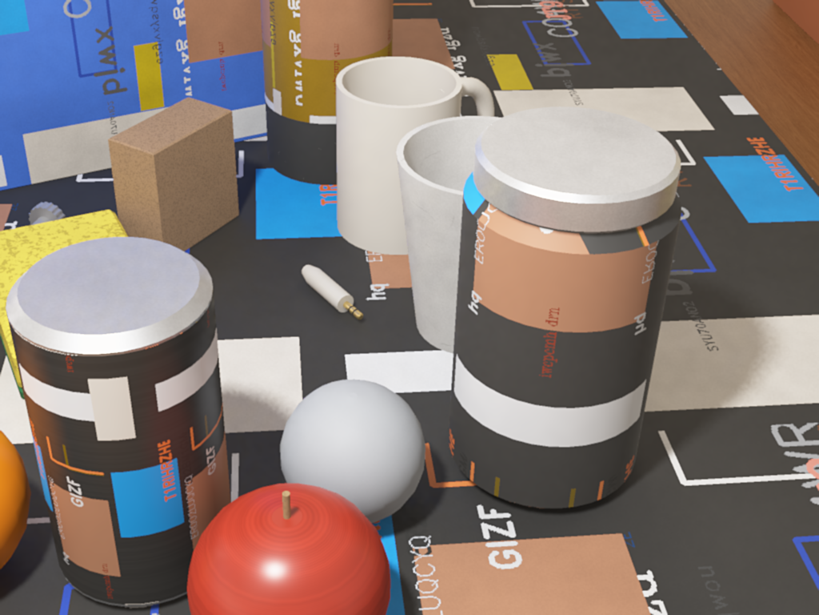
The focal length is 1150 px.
1. depth of the surface at (581,283)
I'd estimate 39.8 centimetres.
2. How far away from the viewer does the mug @ (381,135) sit?
That's 58.5 centimetres.
3. The ball @ (356,445) and the box @ (176,174): which one is nearer to the camera?
That's the ball.
4. Could you estimate how far the surface at (243,542) is from the camera?
Around 36.6 centimetres.
5. Distance of the jar @ (560,302) from the lens?
I'd say 40.3 centimetres.
